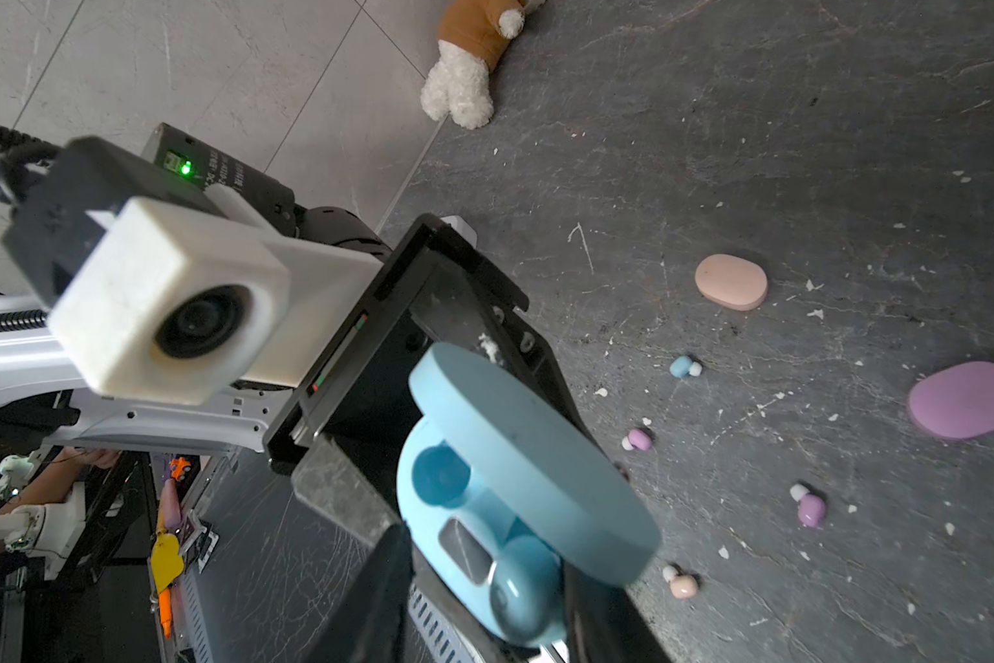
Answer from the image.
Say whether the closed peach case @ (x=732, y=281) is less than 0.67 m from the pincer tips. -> yes
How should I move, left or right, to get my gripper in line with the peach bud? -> right
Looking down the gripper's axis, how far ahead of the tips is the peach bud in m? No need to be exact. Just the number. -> 0.16
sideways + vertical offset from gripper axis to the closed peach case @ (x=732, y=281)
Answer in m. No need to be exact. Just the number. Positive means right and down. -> [0.22, 0.08]
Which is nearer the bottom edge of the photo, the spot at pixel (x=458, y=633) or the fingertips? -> the spot at pixel (x=458, y=633)
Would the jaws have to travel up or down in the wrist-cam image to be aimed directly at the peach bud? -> down
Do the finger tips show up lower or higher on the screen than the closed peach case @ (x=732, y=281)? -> lower
